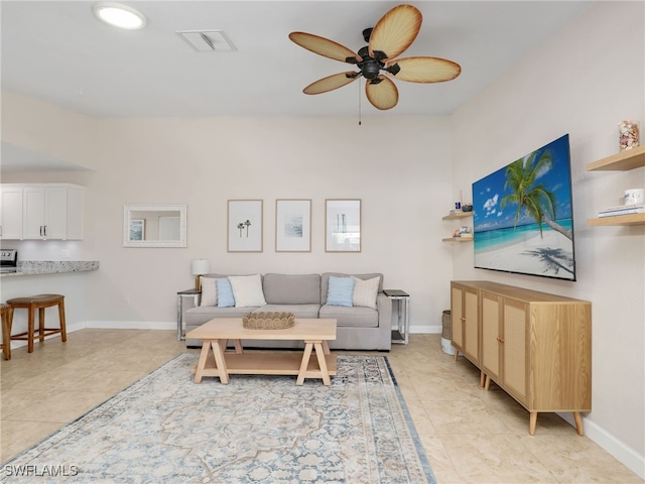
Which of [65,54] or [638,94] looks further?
[65,54]

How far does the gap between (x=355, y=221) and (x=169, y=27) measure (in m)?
3.09

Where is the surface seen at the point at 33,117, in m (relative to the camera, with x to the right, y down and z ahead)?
(-3.56, -1.53, 4.23)

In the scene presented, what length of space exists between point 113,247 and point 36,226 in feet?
3.33

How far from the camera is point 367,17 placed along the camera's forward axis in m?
2.67

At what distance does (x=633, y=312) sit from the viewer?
1940 millimetres

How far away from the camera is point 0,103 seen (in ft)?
12.8

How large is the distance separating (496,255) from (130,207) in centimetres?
493

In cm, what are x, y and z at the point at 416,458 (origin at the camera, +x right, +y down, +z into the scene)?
(55, 126, 199)

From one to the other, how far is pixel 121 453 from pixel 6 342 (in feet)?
8.94

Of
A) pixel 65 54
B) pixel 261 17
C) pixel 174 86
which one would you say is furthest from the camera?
pixel 174 86

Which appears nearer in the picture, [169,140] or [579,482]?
[579,482]

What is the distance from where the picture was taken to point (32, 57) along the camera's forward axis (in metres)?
3.31

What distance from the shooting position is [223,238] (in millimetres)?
5035

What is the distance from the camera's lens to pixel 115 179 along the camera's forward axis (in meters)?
5.14

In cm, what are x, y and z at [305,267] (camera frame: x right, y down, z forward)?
(-24, 37, 496)

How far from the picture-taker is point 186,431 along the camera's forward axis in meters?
2.27

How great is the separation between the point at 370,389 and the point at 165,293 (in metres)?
3.48

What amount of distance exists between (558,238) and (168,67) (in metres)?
3.83

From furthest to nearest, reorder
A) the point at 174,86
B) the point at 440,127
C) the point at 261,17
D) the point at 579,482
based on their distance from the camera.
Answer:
the point at 440,127
the point at 174,86
the point at 261,17
the point at 579,482

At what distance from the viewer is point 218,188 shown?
16.6 feet

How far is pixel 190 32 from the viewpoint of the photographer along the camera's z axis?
2.88 meters

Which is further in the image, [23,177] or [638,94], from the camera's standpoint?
[23,177]
